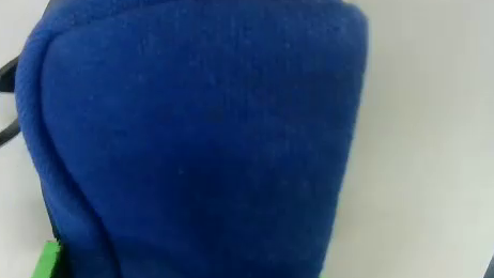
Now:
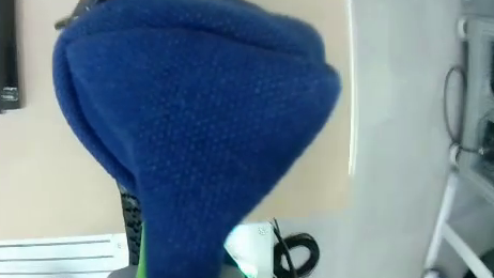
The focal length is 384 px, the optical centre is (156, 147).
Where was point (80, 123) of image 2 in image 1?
on the gripper
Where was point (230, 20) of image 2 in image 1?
on the gripper
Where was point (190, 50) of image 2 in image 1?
on the gripper
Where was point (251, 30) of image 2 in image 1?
on the gripper
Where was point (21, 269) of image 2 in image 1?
out of view
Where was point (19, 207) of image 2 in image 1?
out of view
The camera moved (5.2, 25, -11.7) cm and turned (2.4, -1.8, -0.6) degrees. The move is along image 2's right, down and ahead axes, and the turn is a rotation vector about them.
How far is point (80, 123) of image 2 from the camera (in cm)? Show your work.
In image 1: it moves with the camera, so can't triangulate
Depth: about 9.1 cm
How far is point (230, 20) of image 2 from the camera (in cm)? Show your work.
In image 1: it moves with the camera, so can't triangulate
Depth: about 7.5 cm
